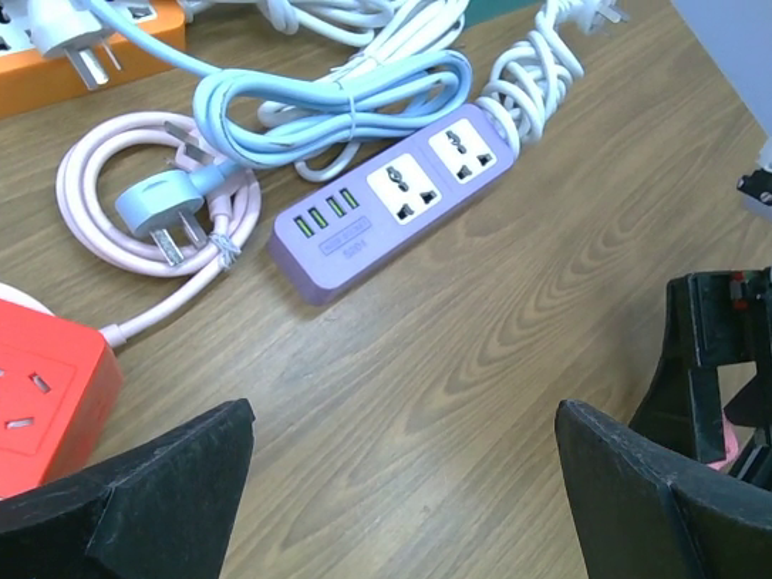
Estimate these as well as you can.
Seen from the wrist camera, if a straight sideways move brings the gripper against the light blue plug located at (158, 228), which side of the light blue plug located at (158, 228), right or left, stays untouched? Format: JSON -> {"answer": "left"}
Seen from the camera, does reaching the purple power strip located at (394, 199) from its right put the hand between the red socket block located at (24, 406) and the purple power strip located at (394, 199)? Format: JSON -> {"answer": "no"}
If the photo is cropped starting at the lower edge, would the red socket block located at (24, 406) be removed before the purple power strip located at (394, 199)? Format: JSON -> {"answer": "yes"}
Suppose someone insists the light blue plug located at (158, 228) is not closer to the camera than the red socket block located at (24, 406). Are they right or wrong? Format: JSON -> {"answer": "right"}
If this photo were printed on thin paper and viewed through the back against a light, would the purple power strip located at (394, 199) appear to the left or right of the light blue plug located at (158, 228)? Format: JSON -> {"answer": "left"}
